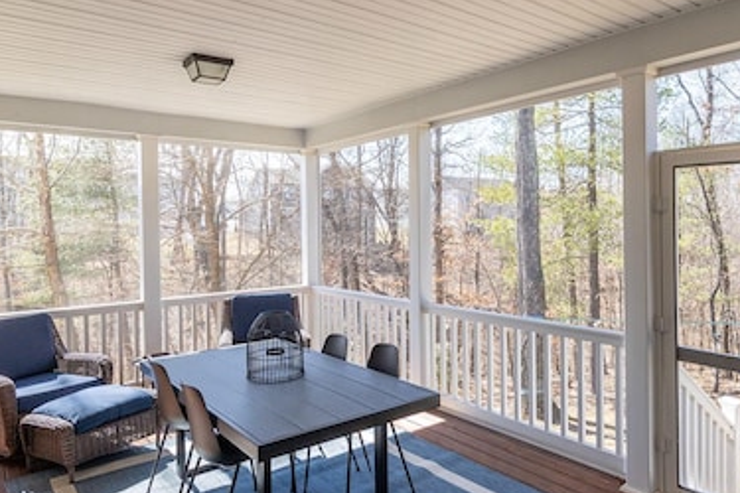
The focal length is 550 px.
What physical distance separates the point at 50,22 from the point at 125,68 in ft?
2.89

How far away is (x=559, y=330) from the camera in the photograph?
12.7 feet

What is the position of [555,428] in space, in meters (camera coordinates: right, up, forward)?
(1.47, -1.42, 4.20)

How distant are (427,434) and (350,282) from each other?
139 inches

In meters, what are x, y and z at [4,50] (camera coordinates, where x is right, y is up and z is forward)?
(-2.25, 1.23, 3.67)

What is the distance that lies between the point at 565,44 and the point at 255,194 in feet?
18.1

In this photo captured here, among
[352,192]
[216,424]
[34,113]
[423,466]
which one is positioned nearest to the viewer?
[216,424]

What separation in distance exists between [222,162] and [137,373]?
134 inches

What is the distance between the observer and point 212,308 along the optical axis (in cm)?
611

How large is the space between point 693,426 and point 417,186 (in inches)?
110

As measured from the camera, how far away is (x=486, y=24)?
10.1 ft

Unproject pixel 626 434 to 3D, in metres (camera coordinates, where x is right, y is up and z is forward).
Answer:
(1.61, -1.17, 3.30)

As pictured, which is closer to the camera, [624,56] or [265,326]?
[624,56]

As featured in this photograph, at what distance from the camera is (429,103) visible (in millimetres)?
4645

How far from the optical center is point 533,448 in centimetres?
392

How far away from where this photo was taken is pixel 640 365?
320 cm

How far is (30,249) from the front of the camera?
7178 millimetres

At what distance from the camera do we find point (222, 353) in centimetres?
399

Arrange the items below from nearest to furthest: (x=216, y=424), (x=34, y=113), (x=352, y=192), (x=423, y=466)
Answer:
(x=216, y=424) → (x=423, y=466) → (x=34, y=113) → (x=352, y=192)

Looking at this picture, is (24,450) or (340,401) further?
(24,450)

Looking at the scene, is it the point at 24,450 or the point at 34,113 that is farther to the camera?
the point at 34,113

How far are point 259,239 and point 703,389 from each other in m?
6.34

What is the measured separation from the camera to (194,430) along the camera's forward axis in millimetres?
2856
